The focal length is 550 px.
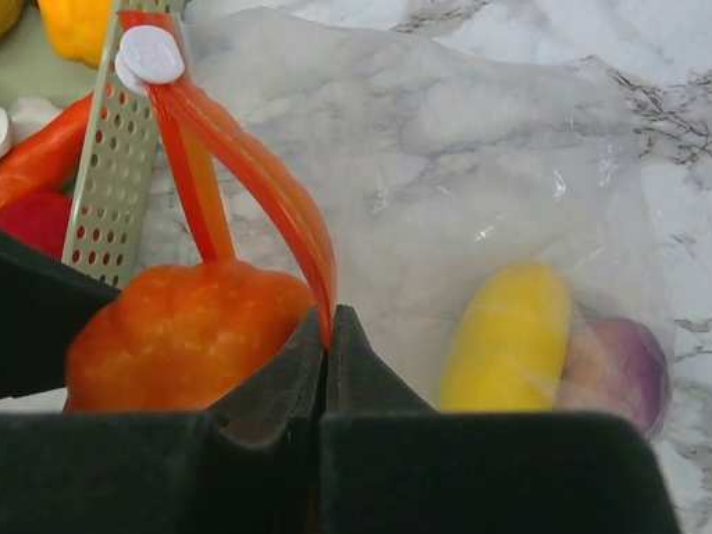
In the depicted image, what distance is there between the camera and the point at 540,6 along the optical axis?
1.155ft

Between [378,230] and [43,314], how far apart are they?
226mm

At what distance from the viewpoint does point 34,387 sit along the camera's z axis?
0.617ft

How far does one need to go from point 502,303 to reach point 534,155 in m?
0.121

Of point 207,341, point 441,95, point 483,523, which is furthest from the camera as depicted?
point 441,95

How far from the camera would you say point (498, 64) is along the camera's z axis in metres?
0.355

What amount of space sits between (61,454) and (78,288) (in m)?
0.161

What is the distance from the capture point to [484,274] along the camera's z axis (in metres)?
0.351

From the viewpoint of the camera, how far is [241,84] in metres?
0.389

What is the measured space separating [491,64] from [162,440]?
368 mm

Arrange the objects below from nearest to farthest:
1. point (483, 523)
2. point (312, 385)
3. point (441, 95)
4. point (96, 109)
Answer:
1. point (483, 523)
2. point (312, 385)
3. point (96, 109)
4. point (441, 95)

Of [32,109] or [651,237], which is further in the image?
[32,109]

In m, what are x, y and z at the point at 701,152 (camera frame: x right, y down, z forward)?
(0.213, -0.071, 0.330)

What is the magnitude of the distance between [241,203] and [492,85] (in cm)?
18.9

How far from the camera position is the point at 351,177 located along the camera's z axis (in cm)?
37.0

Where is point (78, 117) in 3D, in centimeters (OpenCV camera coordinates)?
(-18.8, -10.1, 36.3)

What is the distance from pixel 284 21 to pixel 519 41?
16.5 cm

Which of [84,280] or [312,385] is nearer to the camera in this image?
[312,385]

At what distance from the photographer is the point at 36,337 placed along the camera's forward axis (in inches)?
7.07

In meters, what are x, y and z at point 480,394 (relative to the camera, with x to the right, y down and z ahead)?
(0.057, 0.058, 0.251)

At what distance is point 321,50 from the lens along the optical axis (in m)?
0.378

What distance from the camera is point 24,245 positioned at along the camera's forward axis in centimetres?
17.5

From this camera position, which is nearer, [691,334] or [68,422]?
[68,422]
